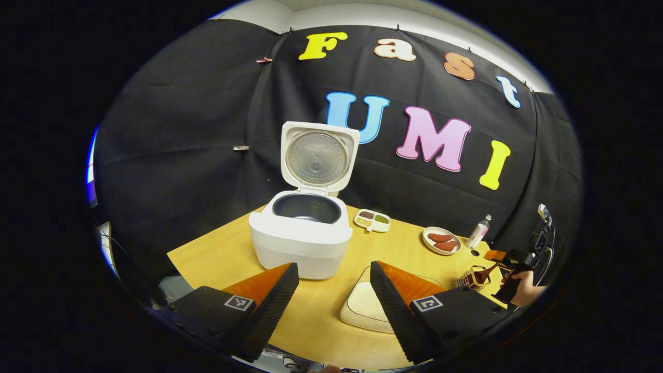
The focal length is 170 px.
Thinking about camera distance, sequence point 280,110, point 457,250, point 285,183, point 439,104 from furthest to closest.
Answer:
point 285,183 → point 280,110 → point 439,104 → point 457,250

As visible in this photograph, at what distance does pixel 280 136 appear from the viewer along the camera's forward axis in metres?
0.93

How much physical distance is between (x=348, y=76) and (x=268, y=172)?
2.724 feet

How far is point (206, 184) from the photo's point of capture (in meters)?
0.77

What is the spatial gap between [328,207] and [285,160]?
0.23 meters

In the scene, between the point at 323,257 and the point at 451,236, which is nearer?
the point at 323,257

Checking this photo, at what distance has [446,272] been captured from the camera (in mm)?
430

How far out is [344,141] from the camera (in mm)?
485

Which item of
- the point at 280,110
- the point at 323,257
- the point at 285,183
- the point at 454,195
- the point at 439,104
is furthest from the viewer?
the point at 285,183

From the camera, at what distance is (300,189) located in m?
0.59

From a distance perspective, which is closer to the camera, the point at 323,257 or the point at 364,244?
the point at 323,257

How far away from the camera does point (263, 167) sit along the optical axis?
3.352 feet

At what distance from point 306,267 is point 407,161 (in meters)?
0.70

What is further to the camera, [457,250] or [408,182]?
[408,182]

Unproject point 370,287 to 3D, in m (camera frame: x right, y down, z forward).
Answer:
(0.102, 0.287, 0.353)

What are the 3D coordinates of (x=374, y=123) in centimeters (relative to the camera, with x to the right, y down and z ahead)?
(21.6, -37.6, 74.6)

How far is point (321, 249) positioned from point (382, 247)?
345 millimetres

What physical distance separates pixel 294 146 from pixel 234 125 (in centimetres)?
62.3

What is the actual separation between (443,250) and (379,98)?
0.85 meters

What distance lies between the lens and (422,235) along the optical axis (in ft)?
2.08

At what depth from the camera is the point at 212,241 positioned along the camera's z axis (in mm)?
431

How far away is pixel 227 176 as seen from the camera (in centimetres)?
89.2

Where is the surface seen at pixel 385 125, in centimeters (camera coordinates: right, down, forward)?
(26.5, -36.4, 73.1)
